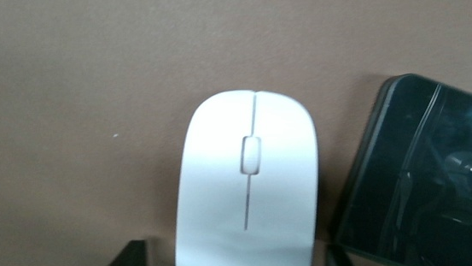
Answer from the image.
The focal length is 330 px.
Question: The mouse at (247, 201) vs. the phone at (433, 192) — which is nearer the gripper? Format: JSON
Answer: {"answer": "mouse"}

